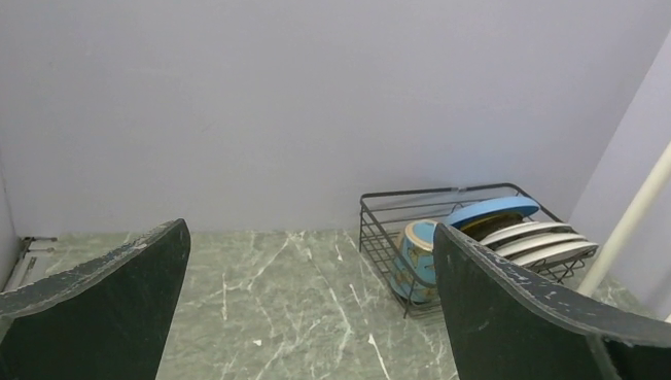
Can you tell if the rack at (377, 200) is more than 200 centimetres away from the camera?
No
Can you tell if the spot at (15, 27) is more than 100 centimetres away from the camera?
No
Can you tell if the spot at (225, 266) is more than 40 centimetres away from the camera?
Yes
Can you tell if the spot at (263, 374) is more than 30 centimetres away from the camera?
Yes
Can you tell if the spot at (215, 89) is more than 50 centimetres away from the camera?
Yes
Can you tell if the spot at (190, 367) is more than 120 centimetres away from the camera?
No
